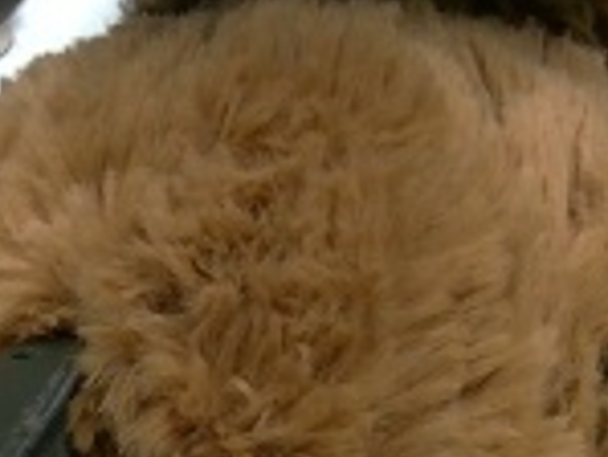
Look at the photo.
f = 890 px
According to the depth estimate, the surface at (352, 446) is 0.08m from the camera.
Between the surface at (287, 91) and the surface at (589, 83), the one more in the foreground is the surface at (287, 91).
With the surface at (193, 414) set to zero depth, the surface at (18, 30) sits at 0.23m.
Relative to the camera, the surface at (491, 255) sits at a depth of 0.09m.
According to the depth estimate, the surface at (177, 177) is 0.10m from the camera.
